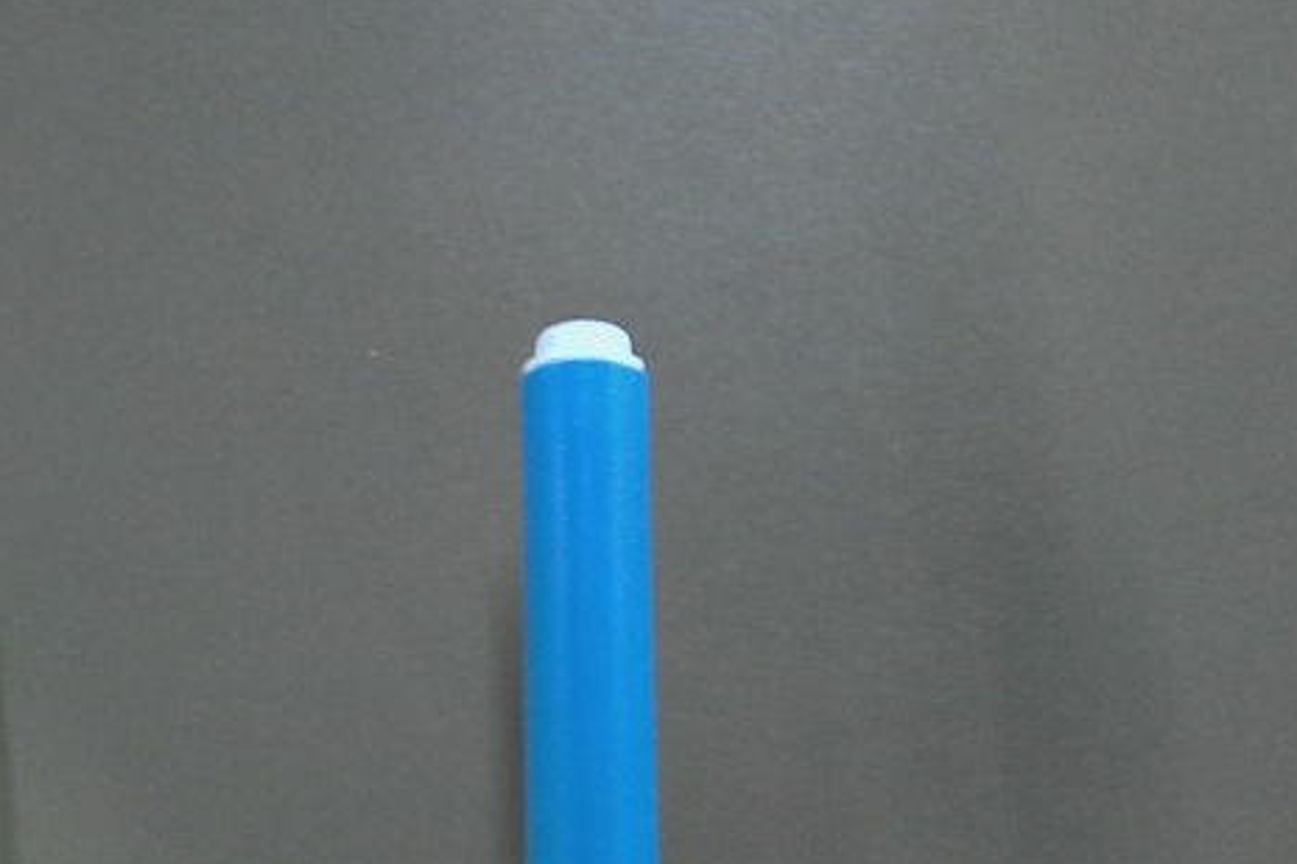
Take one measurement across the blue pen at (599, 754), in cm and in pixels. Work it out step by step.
Actual size ≈ 1.5 cm
Edges: (525, 756), (654, 753)
Apparent size = √((654 - 525)² + (756 - 753)²) = 129 px
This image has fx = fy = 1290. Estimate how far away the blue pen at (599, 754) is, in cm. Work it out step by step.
Distance from the camera = focal length × actual size / apparent size = 1290 × 1.5 / 129 = 15.0 cm
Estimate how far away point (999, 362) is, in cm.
20.7
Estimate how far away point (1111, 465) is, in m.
0.204
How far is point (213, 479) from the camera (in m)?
0.220
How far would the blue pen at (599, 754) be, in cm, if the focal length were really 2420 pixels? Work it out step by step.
Distance from the camera = focal length × actual size / apparent size = 2420 × 1.5 / 129 = 28.1 cm
